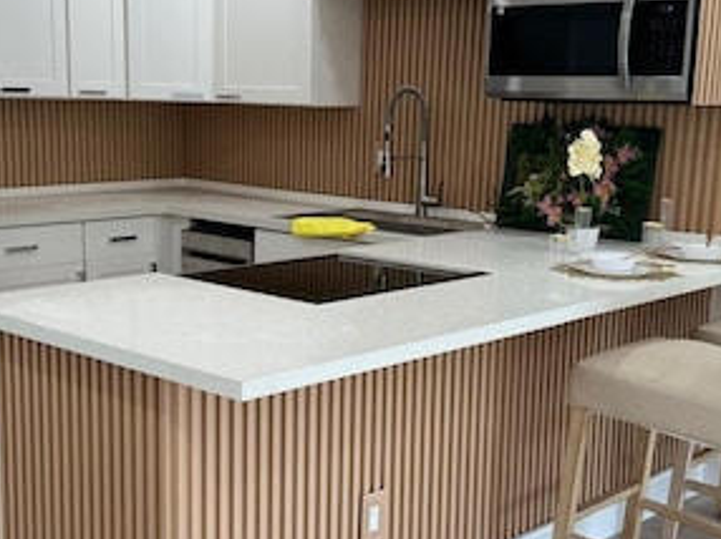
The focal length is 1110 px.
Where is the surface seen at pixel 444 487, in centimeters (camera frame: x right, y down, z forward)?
(23, 60, 302)

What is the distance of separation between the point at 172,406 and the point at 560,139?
2.40 metres

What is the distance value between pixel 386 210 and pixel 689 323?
4.73 ft

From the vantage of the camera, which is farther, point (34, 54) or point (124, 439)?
point (34, 54)

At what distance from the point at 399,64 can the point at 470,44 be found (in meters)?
0.37

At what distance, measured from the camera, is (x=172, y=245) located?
504 cm

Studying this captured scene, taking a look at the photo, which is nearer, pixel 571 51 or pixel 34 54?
pixel 571 51

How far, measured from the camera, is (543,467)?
3.41m

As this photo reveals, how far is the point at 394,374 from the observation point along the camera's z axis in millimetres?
2796

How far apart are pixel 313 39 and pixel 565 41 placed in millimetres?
1258

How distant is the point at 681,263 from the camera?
3.49 meters

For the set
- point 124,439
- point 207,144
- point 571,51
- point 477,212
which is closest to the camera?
point 124,439

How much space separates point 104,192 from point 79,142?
275mm

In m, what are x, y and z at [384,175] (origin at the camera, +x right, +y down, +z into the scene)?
(0.10, -0.41, 4.89)

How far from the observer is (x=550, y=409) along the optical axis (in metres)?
3.40

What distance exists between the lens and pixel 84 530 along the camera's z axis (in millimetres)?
2499

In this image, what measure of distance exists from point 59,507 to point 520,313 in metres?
1.18

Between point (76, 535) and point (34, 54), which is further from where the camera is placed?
point (34, 54)

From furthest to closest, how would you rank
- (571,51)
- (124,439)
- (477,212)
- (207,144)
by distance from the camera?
(207,144) > (477,212) > (571,51) > (124,439)

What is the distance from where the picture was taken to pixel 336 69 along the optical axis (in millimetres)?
4790

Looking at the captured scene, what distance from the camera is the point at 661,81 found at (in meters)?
3.63

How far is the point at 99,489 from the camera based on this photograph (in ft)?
7.95

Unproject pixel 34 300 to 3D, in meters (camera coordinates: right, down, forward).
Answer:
(-0.77, 0.07, 2.58)
